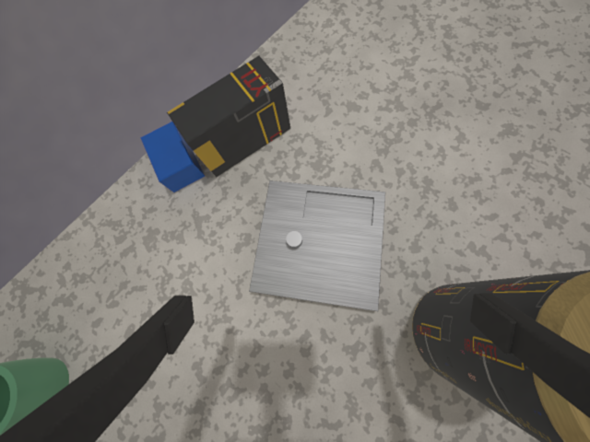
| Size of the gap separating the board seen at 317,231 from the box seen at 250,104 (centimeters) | 3.6 cm |
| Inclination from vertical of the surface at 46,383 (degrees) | 5 deg |
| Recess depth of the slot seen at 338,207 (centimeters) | 0.3 cm |
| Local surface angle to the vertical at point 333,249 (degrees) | 90 deg |
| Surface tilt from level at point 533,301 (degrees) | 90 deg |
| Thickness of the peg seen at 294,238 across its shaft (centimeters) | 1.2 cm |
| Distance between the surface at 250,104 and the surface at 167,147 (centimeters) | 8.5 cm |
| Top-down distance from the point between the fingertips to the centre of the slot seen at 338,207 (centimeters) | 7.4 cm |
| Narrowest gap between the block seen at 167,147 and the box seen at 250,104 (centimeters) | 0.5 cm |
